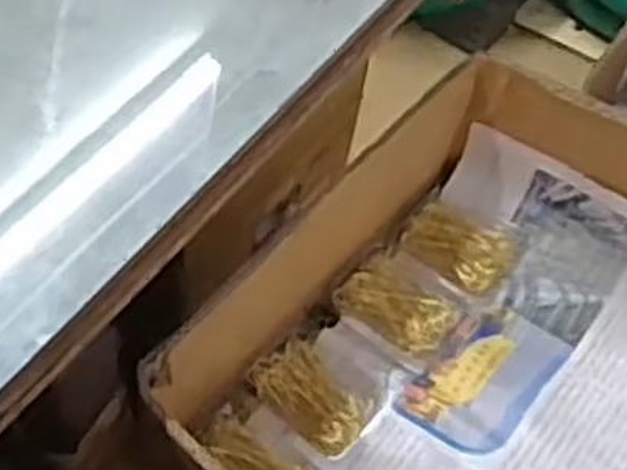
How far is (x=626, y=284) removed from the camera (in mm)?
702

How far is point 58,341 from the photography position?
0.436m

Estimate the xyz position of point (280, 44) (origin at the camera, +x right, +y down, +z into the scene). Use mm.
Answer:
(-18, -103, 547)

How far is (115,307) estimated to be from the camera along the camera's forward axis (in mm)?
461

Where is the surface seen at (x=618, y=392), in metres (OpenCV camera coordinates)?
(0.188, 0.099, 0.667)

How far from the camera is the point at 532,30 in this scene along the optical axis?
5.757ft

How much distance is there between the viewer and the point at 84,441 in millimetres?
504

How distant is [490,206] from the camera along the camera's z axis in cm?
73.5

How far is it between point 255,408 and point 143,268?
0.206m

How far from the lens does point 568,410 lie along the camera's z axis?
64.8 centimetres

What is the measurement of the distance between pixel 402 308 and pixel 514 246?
0.315ft

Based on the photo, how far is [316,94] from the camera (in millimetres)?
547

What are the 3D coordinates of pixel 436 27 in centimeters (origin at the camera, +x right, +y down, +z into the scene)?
(18.9, -32.7, 162.0)

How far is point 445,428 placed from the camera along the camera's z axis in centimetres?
63.2

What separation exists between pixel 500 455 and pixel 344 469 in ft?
0.302

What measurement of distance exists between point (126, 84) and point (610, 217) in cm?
34.7
